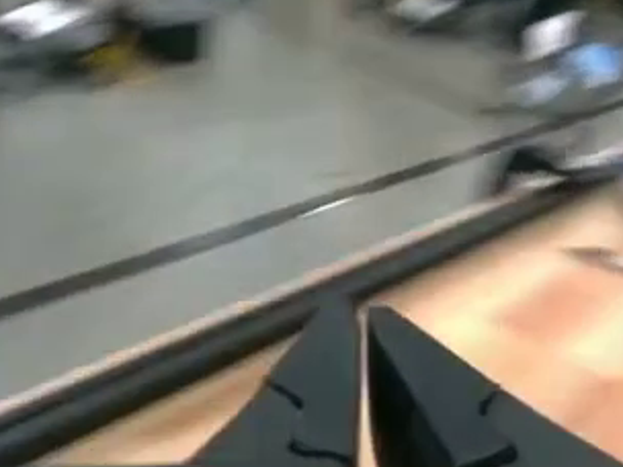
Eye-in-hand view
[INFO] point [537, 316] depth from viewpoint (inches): 17.3
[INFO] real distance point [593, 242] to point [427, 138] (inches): 94.3
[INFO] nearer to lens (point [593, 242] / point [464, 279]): point [464, 279]
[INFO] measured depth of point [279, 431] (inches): 2.6
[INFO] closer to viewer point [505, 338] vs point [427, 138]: point [505, 338]
